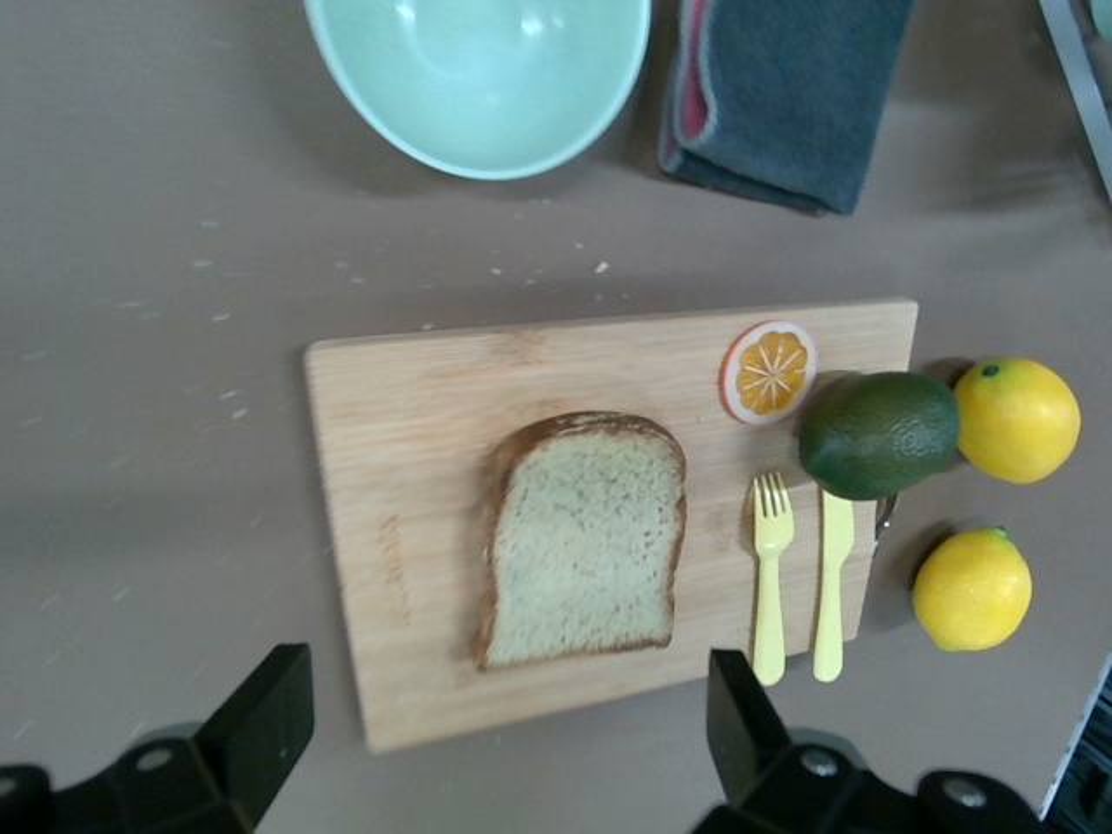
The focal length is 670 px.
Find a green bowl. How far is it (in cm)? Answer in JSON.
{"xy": [483, 87], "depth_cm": 27.5}
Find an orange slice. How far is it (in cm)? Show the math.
Position in the image: (767, 381)
Endpoints: (743, 421), (792, 323)
Apparent size = sqrt((792 - 743)**2 + (421 - 323)**2) = 110 px
Real size ~ 5.8 cm
Depth = focal length * real size / apparent size = 670 * 5.8 / 110 = 35.3 cm
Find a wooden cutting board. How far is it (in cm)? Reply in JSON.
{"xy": [414, 407], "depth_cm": 31.7}
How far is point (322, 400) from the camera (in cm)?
30.4
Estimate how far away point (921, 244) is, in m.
0.381
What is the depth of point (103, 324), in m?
0.280
